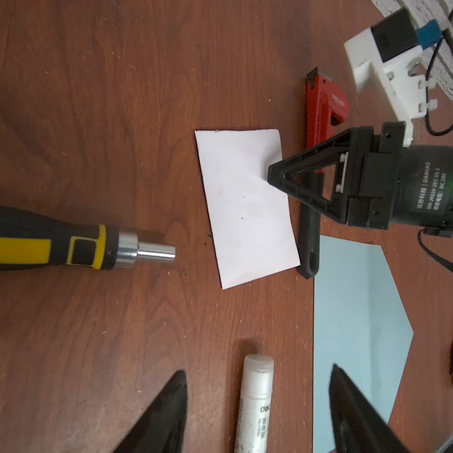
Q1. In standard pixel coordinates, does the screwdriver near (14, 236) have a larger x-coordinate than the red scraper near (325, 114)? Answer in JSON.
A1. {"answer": "no"}

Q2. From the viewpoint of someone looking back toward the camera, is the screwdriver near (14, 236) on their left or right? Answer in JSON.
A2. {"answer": "right"}

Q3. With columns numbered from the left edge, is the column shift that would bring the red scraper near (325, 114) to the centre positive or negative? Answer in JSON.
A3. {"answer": "negative"}

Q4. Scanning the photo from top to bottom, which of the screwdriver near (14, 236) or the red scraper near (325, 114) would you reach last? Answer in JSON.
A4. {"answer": "the screwdriver"}

